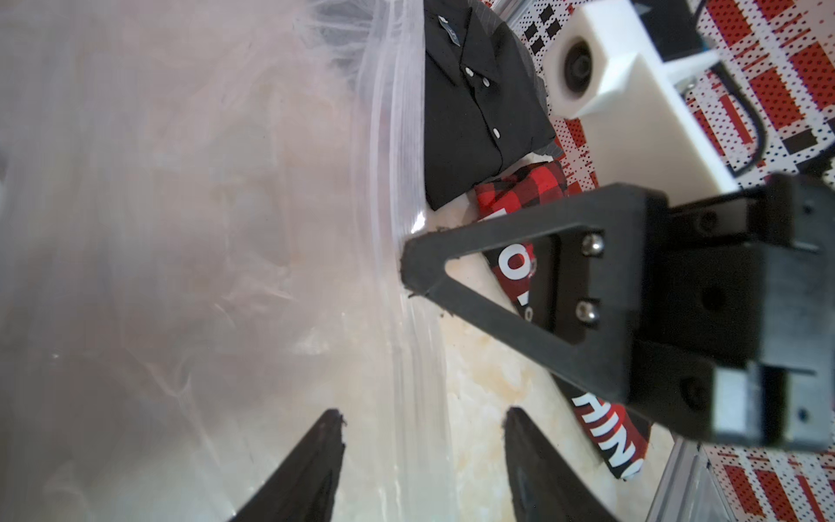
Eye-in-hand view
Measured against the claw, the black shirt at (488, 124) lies right.
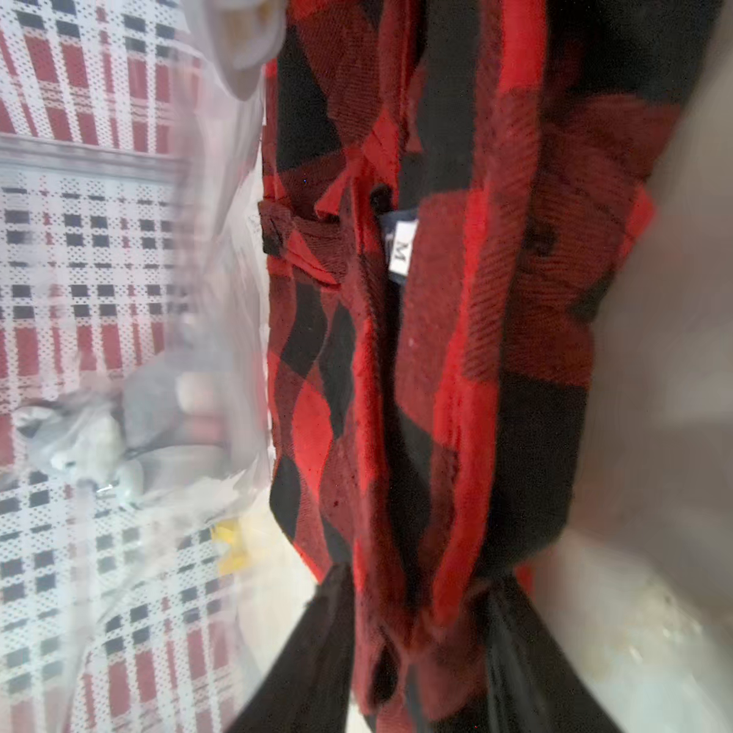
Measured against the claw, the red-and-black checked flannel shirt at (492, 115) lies right.
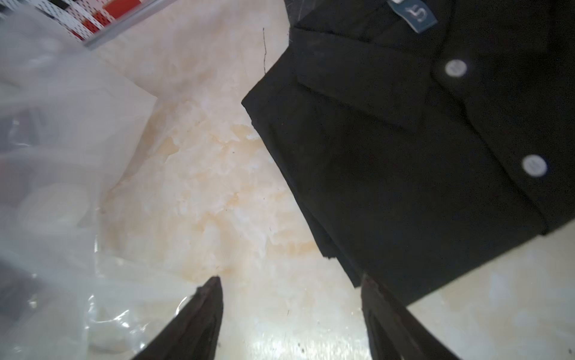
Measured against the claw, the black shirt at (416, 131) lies right.
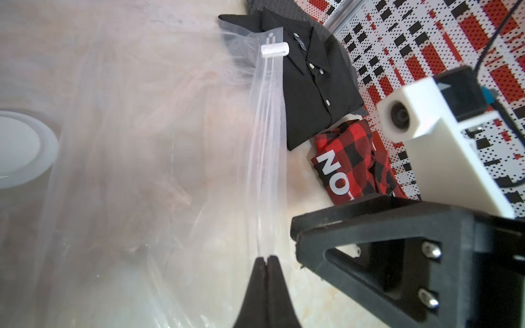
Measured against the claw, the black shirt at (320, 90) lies right.
